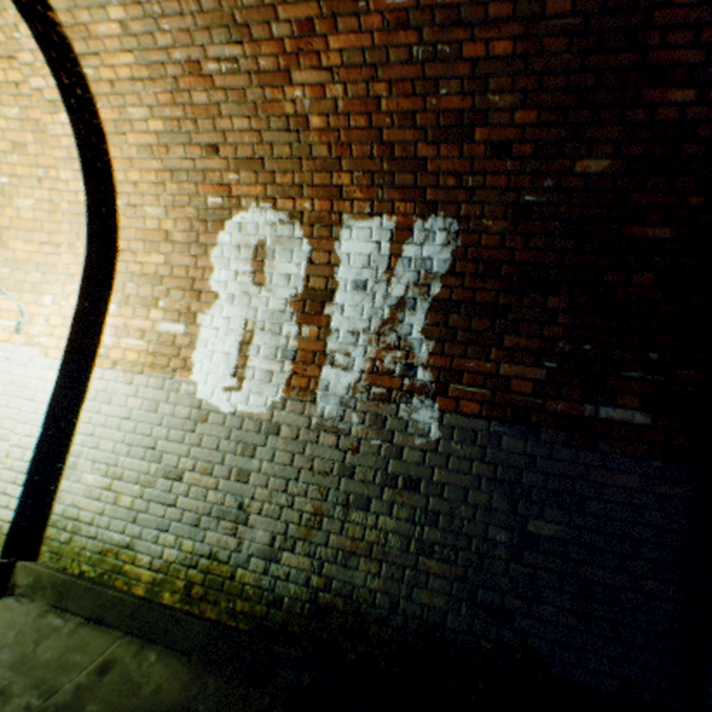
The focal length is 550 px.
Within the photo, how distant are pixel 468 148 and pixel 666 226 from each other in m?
1.30

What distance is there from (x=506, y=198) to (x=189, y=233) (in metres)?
2.54

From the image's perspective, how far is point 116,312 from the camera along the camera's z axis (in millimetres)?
4851

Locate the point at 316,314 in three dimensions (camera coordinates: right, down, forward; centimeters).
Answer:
(-28, -30, 411)

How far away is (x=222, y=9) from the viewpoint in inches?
146

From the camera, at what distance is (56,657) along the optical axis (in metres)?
3.74

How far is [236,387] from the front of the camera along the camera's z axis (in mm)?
4257

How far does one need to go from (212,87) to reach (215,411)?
7.68ft

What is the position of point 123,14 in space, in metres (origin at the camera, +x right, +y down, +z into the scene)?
(-1.58, -2.35, 4.02)

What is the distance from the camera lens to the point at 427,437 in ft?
11.9

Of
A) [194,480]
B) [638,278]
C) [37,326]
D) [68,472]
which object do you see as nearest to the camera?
[638,278]

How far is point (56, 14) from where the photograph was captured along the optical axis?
4.23 metres

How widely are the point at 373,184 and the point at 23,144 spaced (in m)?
3.25

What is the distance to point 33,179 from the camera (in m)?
5.14

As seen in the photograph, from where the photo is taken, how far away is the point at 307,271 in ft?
13.7

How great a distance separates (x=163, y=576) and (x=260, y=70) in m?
3.60

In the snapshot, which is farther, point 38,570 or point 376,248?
point 38,570

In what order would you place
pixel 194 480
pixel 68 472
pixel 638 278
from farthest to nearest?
pixel 68 472 > pixel 194 480 > pixel 638 278

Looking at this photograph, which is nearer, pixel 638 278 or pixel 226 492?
pixel 638 278

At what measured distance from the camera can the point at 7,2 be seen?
405cm

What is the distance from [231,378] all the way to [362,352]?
107 cm

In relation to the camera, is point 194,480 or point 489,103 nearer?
point 489,103

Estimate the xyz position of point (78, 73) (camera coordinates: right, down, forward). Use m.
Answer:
(-2.10, -2.17, 4.50)
